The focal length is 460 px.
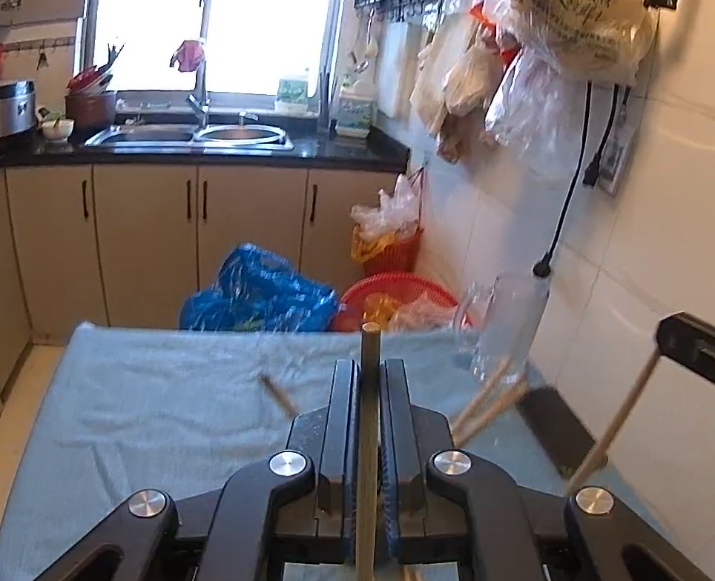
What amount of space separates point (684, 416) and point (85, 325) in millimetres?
910

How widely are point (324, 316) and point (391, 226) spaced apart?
21.92 inches

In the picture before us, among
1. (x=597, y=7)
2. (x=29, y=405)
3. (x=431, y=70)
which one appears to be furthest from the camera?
(x=29, y=405)

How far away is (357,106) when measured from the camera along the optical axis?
1799 mm

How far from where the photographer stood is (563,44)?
543 mm

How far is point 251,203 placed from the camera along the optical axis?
1.487 m

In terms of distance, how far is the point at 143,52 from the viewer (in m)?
1.676

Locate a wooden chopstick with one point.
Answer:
(367, 503)

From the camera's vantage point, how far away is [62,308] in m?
1.493

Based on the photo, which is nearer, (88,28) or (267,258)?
(267,258)

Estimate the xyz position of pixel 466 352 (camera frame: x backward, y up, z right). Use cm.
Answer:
(-71.4, -10.1, 17.4)

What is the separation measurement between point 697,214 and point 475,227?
65.1 centimetres

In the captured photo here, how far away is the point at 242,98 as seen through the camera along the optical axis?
6.127ft

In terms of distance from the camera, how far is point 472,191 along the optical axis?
3.704ft

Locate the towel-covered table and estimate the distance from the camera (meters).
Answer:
(137, 429), 0.473 meters

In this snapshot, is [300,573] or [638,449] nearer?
[300,573]

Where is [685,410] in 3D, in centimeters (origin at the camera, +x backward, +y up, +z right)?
(-52.1, -18.5, 47.3)

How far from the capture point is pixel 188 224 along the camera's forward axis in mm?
1465

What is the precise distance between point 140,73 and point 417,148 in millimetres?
1308
